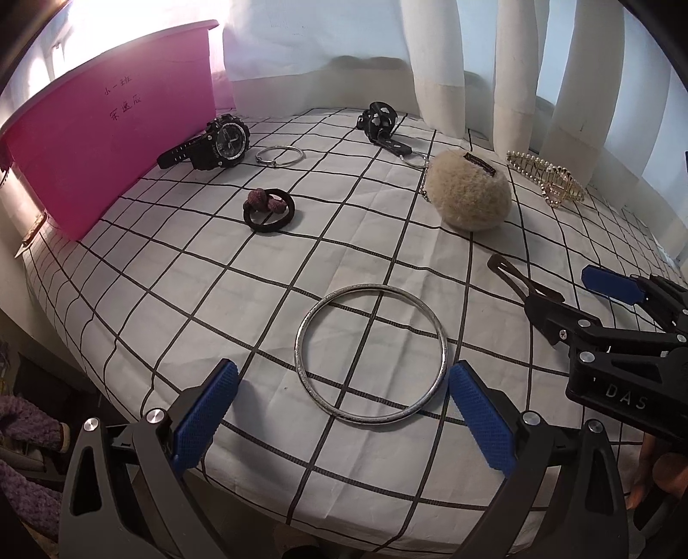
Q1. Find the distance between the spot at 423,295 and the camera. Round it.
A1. Somewhere near 14cm.

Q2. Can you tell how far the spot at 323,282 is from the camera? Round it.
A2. About 15cm.

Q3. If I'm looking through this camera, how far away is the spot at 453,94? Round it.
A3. The camera is 22cm from the spot at 453,94.

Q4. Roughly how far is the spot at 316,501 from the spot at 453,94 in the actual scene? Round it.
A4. It's about 36cm.

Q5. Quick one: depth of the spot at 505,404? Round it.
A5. Estimated at 7cm.

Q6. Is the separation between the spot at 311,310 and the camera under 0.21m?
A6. yes

